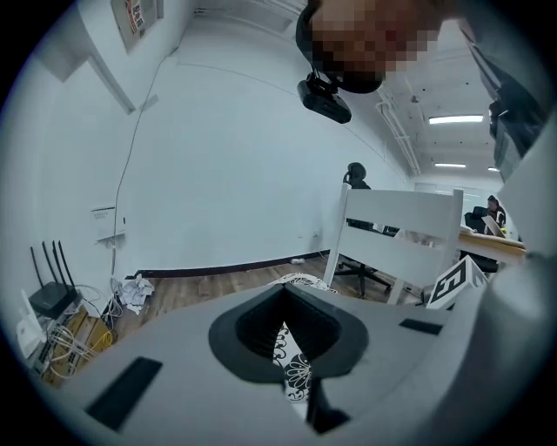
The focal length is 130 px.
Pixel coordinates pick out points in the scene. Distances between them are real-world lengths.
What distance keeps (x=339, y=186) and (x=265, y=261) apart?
1.537 metres

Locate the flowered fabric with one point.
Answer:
(293,367)

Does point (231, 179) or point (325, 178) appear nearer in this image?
point (231, 179)

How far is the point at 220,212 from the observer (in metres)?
1.119

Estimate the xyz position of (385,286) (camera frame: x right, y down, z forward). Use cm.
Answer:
(101.0, 62.4, 99.9)

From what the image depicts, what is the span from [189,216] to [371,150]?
327.9 cm

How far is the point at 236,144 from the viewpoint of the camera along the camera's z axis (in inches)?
42.16

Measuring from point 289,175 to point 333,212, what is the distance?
949 mm

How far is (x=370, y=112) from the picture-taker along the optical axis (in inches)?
81.41

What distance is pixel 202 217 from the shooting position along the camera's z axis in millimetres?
1043

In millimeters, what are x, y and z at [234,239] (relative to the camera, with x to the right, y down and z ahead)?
(-444, 168, 1224)

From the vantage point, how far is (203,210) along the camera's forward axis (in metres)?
1.038

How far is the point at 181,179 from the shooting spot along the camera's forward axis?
900 mm

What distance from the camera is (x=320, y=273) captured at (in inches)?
48.35

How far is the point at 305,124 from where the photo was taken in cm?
139.4

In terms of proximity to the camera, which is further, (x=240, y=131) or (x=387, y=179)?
(x=387, y=179)

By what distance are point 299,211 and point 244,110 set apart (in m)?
1.244

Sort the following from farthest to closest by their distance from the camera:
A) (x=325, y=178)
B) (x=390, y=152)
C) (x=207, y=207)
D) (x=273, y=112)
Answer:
(x=390, y=152) → (x=325, y=178) → (x=273, y=112) → (x=207, y=207)
